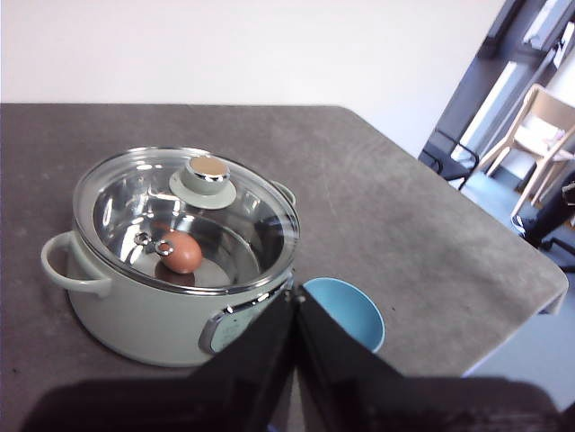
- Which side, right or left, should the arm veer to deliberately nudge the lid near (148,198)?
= left
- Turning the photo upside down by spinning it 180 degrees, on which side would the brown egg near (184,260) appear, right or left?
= right
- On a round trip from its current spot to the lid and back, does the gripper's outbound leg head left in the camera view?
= yes
